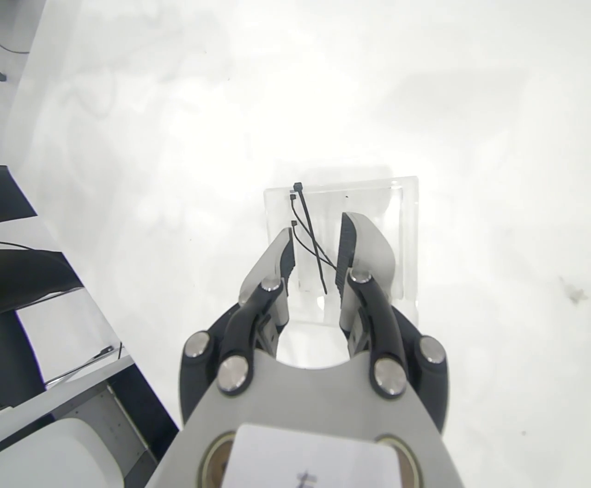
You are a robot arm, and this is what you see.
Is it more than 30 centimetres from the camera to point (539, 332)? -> no
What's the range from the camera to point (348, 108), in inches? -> roughly 5.6 inches
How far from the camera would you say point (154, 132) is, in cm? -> roughly 21.1 centimetres
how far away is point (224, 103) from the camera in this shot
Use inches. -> roughly 7.0 inches
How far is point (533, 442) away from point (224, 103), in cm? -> roughly 35.5 centimetres
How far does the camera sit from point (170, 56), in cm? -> roughly 18.7 centimetres
